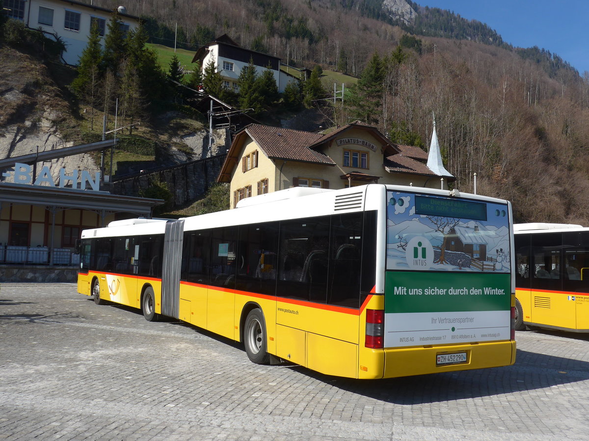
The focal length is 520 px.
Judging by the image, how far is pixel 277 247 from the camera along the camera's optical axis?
28.3 ft

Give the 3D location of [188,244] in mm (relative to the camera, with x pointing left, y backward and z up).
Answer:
(2514, -12297, -566)

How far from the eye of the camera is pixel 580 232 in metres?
12.8

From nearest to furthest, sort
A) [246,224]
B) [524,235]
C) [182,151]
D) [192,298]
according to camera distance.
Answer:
1. [246,224]
2. [192,298]
3. [524,235]
4. [182,151]

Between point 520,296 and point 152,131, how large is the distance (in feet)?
184

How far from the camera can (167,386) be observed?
728cm

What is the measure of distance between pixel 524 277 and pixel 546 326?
1.40 metres

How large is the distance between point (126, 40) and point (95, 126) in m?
16.5

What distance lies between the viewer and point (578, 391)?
7613mm

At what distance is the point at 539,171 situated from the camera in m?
59.4

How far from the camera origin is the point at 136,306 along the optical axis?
15.2 meters

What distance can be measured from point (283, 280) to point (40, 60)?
217 feet

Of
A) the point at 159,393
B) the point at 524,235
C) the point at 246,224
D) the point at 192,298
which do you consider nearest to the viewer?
the point at 159,393

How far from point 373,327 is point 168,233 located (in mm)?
8332

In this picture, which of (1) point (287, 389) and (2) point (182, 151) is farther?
(2) point (182, 151)

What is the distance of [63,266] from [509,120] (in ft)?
173

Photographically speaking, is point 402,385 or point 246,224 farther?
point 246,224

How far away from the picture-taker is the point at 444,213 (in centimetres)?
715

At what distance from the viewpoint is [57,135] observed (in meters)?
54.6

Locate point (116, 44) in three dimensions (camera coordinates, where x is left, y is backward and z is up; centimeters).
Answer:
(2311, -6700, 2285)

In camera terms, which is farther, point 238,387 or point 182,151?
point 182,151

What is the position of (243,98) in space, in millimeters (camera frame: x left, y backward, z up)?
(7353, -74875, 17653)

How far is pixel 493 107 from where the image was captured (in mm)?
64688
